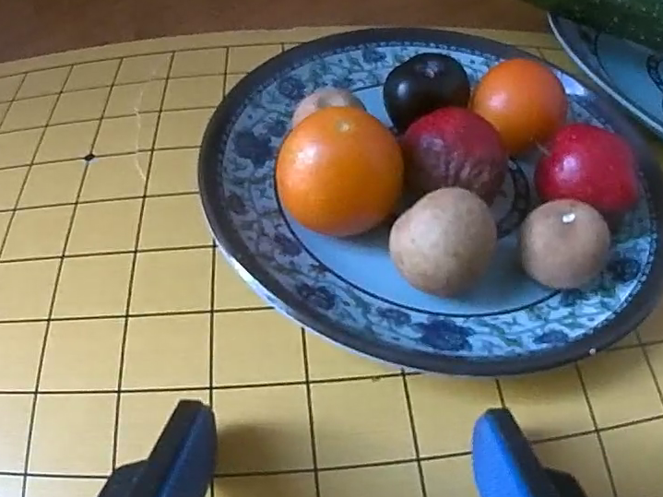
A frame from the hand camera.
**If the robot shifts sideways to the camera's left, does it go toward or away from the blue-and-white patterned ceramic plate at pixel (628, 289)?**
Away from

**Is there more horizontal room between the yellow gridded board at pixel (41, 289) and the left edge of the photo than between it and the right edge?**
No

